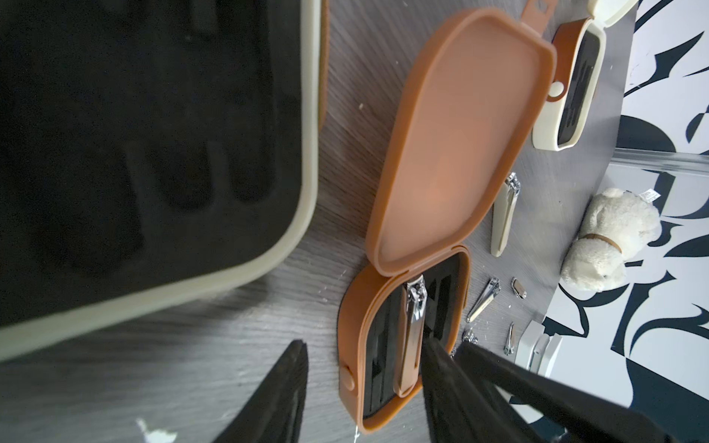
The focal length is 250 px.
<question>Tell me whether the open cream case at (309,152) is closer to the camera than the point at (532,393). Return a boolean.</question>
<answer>True</answer>
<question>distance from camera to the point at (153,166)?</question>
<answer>Looks like 0.063m.</answer>
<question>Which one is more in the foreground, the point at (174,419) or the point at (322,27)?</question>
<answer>I'd say the point at (322,27).</answer>
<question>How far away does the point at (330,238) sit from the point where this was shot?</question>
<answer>Looks like 0.119m.</answer>
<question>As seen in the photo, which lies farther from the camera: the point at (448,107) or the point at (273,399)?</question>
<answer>It would be the point at (448,107).</answer>
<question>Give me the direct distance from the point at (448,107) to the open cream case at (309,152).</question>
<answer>About 0.058m apart.</answer>
